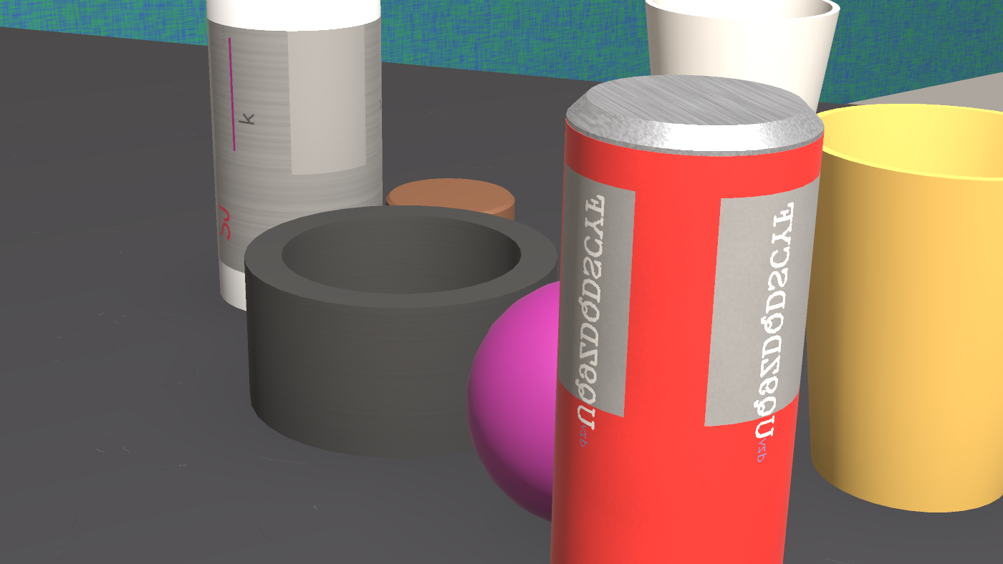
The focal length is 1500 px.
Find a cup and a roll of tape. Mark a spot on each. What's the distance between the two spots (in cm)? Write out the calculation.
Cup: at (908, 306), depth: about 39.7 cm
Roll of tape: at (377, 343), depth: about 43.6 cm
Gap in the image plane: about 14.4 cm
Depth gap = 43.6 - 39.7 = 3.9 cm
Distance = sqrt(gap in the image plane^2 + depth gap^2) = sqrt(14.4^2 + 3.9^2) = 14.9 cm
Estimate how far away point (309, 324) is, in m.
0.44
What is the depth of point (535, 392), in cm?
37.8
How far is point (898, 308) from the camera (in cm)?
39.9
